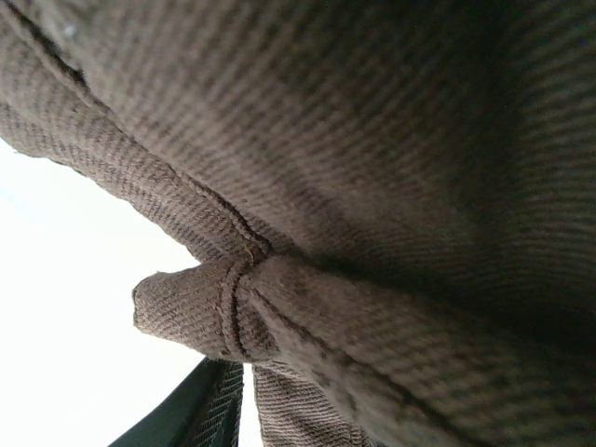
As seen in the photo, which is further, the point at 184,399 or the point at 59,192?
the point at 59,192

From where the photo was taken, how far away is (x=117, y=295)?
0.174 metres

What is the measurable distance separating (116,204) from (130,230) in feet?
0.050

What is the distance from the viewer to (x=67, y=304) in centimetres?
15.5

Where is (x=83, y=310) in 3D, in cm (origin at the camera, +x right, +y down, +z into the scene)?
(-9.6, 3.7, 16.2)

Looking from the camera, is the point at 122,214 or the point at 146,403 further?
the point at 146,403

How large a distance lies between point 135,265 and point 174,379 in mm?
86

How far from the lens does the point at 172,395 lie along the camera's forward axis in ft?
0.204

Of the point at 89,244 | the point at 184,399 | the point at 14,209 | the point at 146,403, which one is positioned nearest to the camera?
the point at 184,399

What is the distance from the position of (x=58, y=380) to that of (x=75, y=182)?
0.089 metres

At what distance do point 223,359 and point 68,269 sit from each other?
112 millimetres

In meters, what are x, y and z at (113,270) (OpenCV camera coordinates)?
(-0.085, 0.020, 0.169)

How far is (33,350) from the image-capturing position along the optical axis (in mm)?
149

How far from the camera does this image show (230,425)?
0.082 m

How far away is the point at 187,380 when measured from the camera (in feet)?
0.224

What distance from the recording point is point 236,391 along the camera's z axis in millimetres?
85

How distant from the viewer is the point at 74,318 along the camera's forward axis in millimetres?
160
